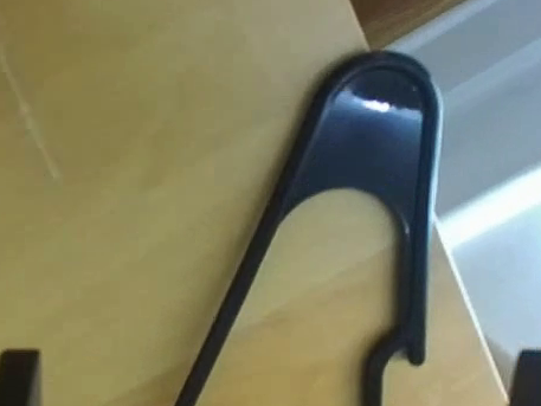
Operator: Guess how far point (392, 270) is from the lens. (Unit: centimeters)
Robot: 30.9 centimeters
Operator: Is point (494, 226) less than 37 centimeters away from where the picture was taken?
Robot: no
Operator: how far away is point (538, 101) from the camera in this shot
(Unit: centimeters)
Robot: 91.2 centimeters
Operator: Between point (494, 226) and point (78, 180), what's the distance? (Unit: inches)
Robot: 16.2 inches
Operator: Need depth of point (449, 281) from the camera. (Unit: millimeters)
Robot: 317 millimeters
